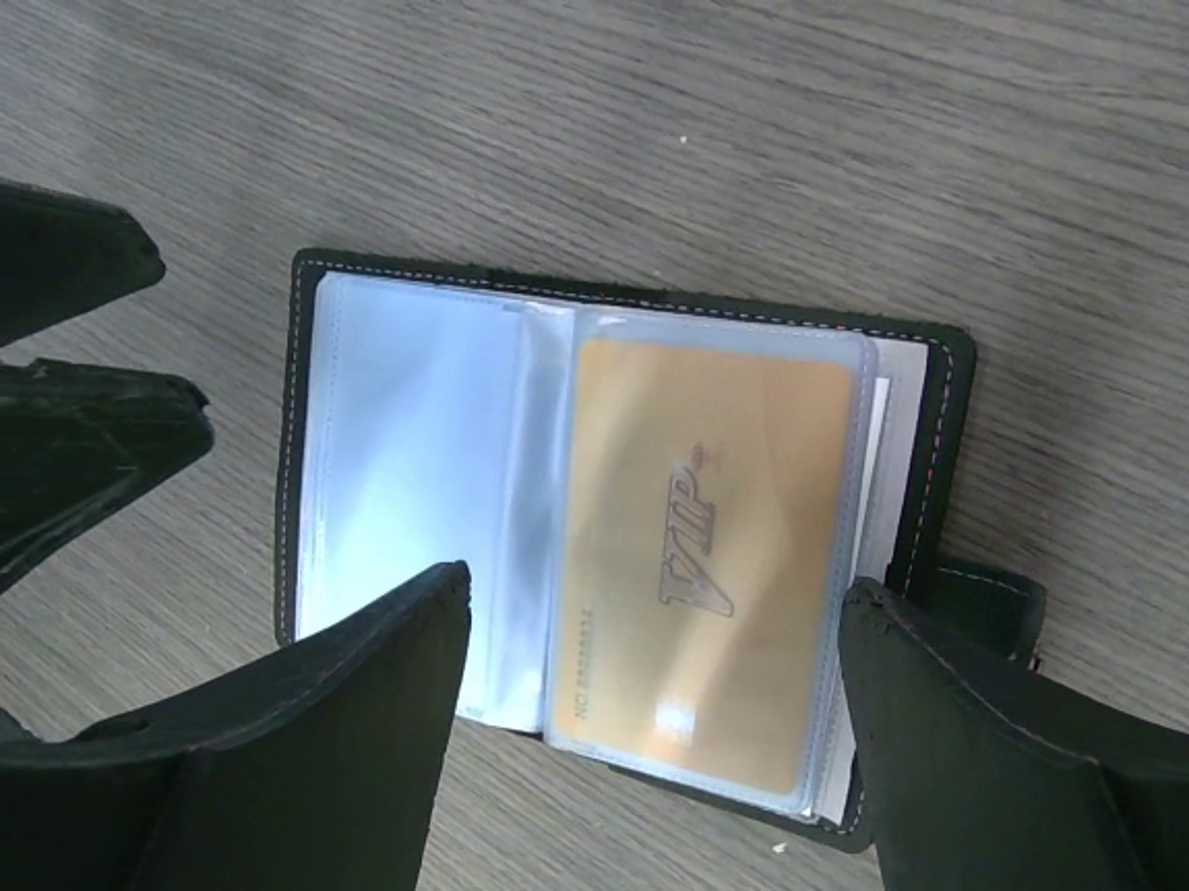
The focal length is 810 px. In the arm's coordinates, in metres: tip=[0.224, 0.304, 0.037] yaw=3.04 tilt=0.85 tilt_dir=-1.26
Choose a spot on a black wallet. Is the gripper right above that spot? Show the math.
Black wallet: pixel (664, 474)
Going straight down, the gripper lands at: (677, 579)
Gap right in the picture ≈ -0.002 m
Gap up in the picture ≈ 0.021 m
Picture right, in the arm's axes = (cos(yaw), sin(yaw)) = (cos(3.04), sin(3.04)) = (-0.995, 0.101)
Picture up, in the arm's axes = (-sin(yaw), cos(yaw)) = (-0.101, -0.995)
Move = gap right × picture right + gap up × picture up = -0.002 × (-0.995, 0.101) + 0.021 × (-0.101, -0.995) = (0.000, -0.021) m
Goal = tip + move = (0.224, 0.304) + (0.000, -0.021) = (0.224, 0.283) m
Length of the move = √(0.000² + (-0.021)²) = 0.021 m
Lined up (within 0.02 m)? 0.021 ≥ 0.02, so no
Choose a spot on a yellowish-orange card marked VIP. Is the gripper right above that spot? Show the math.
Yellowish-orange card marked VIP: pixel (706, 453)
Going straight down, the gripper lands at: (677, 579)
Gap right in the picture ≈ 0.007 m
Gap up in the picture ≈ 0.025 m
Picture right, in the arm's axes = (cos(yaw), sin(yaw)) = (cos(3.04), sin(3.04)) = (-0.995, 0.101)
Picture up, in the arm's axes = (-sin(yaw), cos(yaw)) = (-0.101, -0.995)
Move = gap right × picture right + gap up × picture up = 0.007 × (-0.995, 0.101) + 0.025 × (-0.101, -0.995) = (-0.009, -0.024) m
Goal = tip + move = (0.224, 0.304) + (-0.009, -0.024) = (0.215, 0.280) m
Length of the move = √((-0.009)² + (-0.024)²) = 0.026 m
Lined up (within 0.02 m)? 0.026 ≥ 0.02, so no
